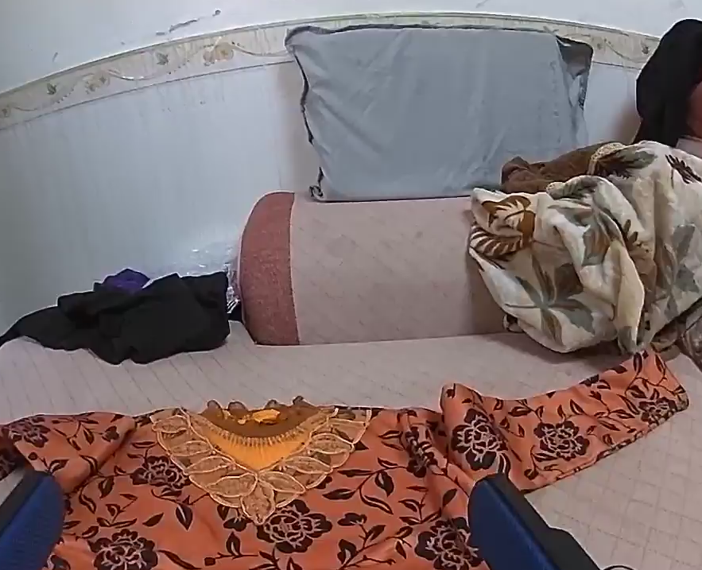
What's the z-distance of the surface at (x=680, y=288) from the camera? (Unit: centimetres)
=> 65.5 cm
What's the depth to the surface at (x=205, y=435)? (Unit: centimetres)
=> 55.7 cm
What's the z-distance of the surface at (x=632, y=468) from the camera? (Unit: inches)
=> 18.7 in
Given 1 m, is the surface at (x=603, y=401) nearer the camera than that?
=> Yes
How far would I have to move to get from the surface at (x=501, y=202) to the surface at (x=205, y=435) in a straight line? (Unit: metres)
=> 0.590 m
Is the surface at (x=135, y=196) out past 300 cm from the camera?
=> No
